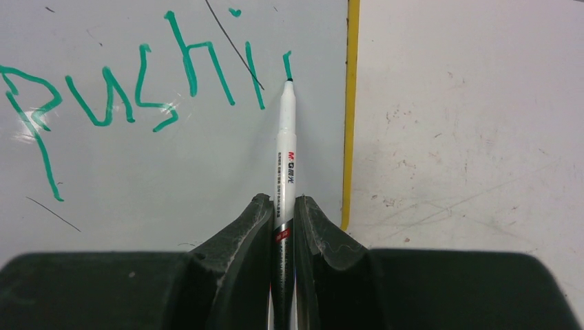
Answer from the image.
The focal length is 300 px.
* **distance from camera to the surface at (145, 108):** 14.9 centimetres
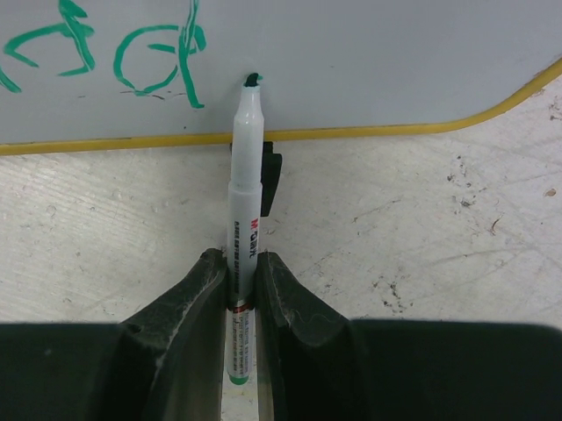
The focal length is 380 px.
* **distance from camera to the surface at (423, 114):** 15.6 centimetres
